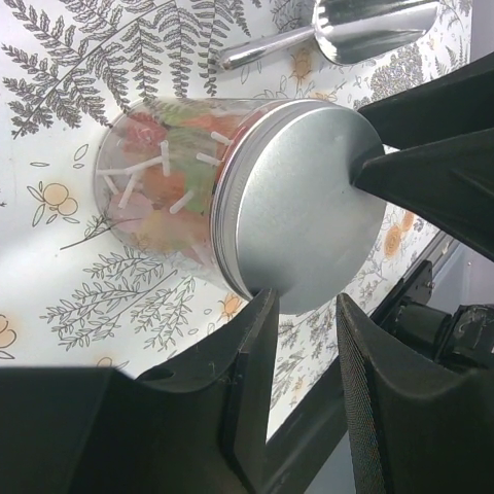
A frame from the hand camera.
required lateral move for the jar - left
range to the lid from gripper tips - 2.6 centimeters
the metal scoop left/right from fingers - right 3.0 centimeters
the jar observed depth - 13.5 centimeters
